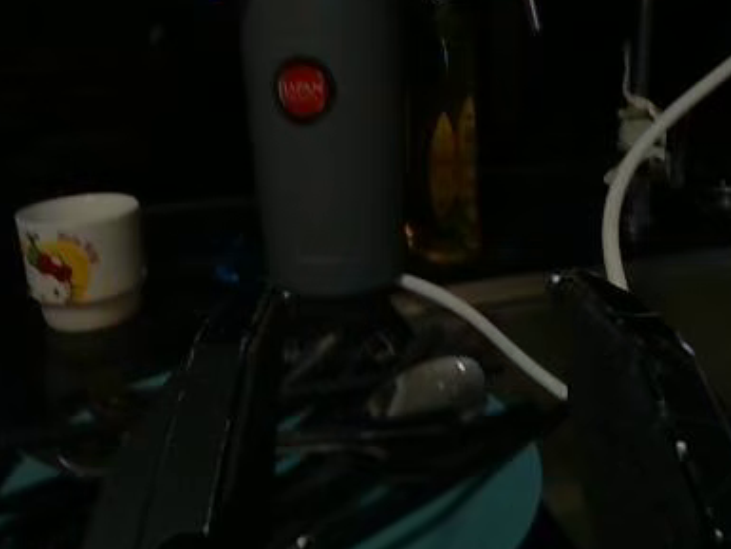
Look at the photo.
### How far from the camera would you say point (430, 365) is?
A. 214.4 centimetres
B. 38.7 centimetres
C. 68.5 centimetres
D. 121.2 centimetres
B. 38.7 centimetres

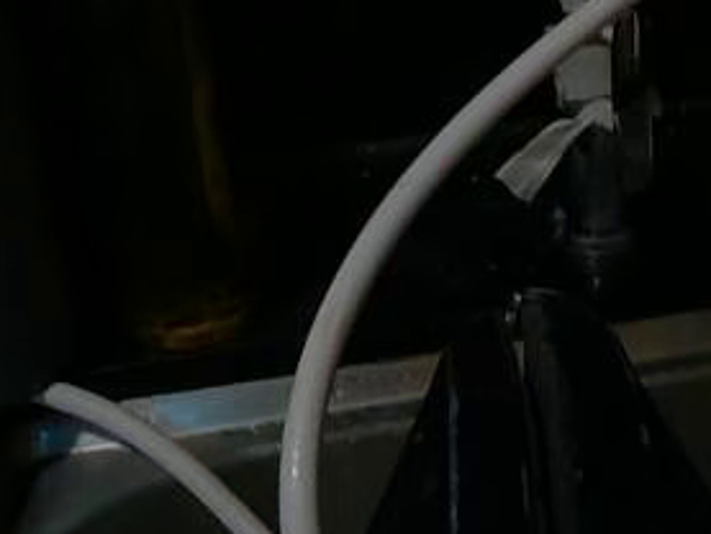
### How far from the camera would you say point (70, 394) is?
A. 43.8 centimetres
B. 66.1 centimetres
A. 43.8 centimetres

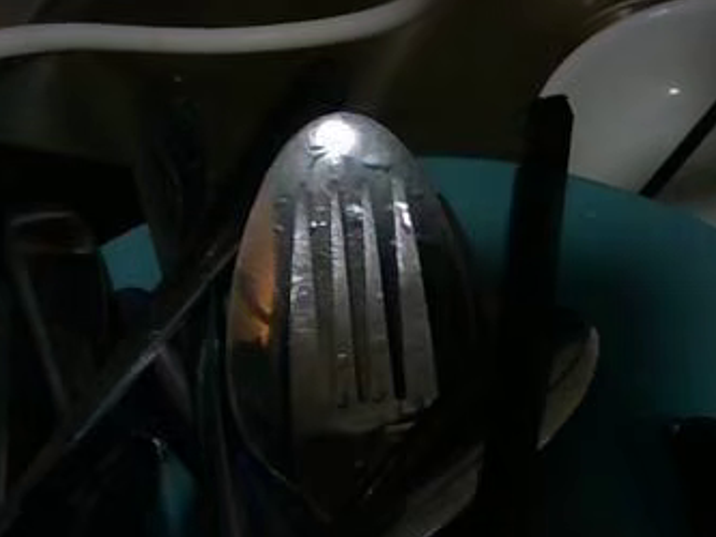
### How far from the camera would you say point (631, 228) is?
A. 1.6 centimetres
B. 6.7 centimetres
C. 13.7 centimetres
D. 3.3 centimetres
C. 13.7 centimetres

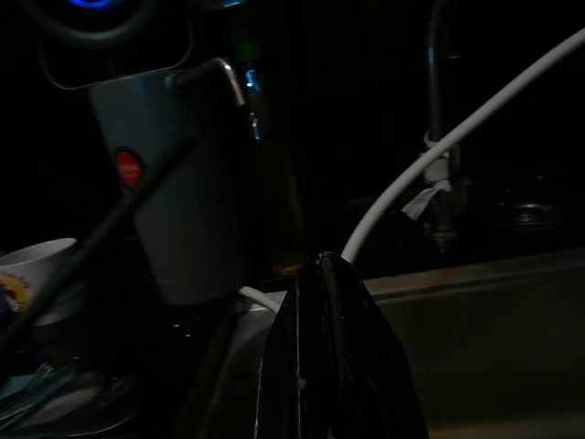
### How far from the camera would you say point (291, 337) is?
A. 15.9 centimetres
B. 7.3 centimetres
B. 7.3 centimetres

